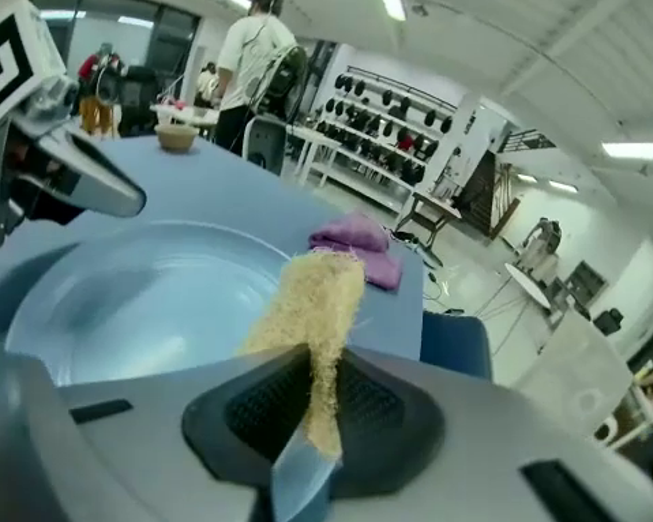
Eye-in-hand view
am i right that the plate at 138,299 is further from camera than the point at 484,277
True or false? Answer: false
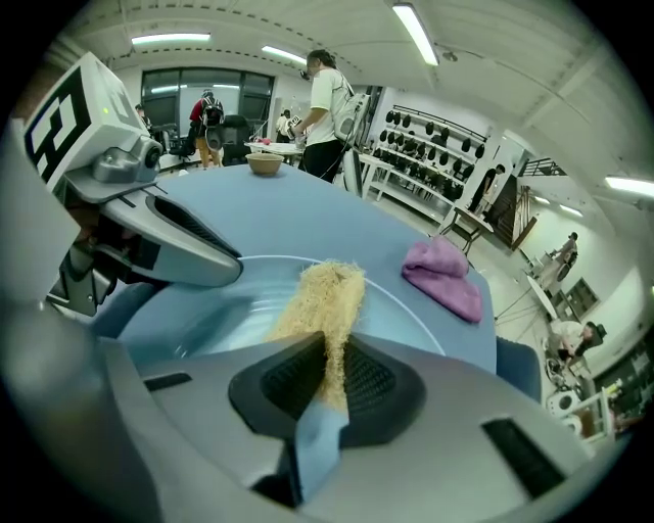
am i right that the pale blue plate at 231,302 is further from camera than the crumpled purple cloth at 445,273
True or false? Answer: false
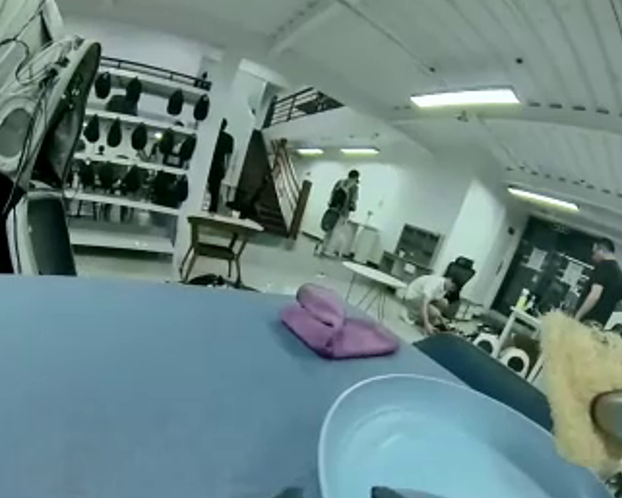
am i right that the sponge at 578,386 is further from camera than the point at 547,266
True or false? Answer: false
